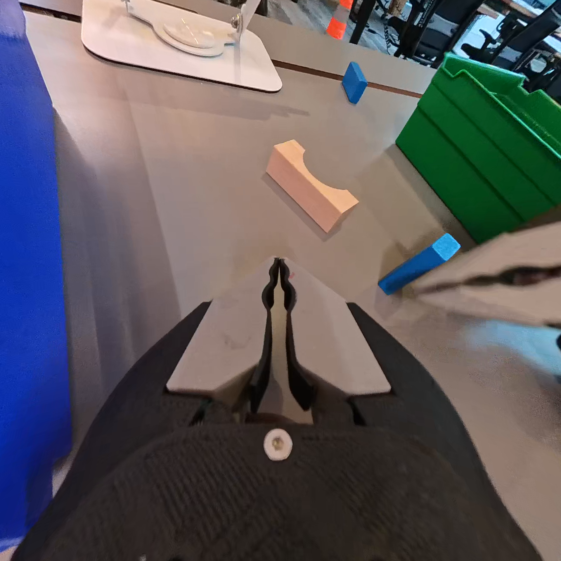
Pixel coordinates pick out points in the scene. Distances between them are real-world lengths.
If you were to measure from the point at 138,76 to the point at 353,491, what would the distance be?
36.8 cm

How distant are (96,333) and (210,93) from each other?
28.6 cm

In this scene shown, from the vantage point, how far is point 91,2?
278mm

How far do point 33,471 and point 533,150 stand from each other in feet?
1.371

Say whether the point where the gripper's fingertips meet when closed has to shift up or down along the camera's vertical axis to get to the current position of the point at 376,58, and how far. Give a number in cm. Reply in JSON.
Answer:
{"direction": "up", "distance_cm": 47.4}

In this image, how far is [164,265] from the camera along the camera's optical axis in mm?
166

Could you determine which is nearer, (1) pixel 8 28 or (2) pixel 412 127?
(1) pixel 8 28

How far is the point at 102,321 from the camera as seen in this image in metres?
0.139

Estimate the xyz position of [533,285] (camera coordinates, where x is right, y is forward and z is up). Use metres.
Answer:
(0.149, 0.138, -0.003)

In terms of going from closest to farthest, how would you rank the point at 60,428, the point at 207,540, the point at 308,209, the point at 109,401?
the point at 207,540, the point at 109,401, the point at 60,428, the point at 308,209

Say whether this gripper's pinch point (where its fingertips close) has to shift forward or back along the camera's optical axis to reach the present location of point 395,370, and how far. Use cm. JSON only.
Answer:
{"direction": "back", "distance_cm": 8.3}

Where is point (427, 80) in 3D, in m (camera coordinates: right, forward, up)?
(0.352, 0.561, 0.476)

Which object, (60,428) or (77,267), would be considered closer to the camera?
(60,428)

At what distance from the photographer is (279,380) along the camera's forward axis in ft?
0.505

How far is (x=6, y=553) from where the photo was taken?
9.3 centimetres

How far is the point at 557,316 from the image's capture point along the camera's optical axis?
13.1cm

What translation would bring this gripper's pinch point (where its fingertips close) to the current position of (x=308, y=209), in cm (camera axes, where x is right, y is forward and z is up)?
(2.8, 7.6, 5.5)

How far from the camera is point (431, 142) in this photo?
0.314 metres

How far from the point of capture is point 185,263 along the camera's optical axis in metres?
0.171

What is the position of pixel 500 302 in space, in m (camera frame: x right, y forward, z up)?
(0.133, 0.142, -0.013)

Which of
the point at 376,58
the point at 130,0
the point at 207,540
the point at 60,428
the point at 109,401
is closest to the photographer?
the point at 207,540

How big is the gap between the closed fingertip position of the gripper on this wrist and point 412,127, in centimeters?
32.2

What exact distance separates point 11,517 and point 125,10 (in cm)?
47.5

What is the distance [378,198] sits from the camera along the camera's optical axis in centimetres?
28.1

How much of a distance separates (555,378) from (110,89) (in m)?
0.517

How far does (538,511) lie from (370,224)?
0.829 feet

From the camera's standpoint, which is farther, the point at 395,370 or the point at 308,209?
the point at 308,209
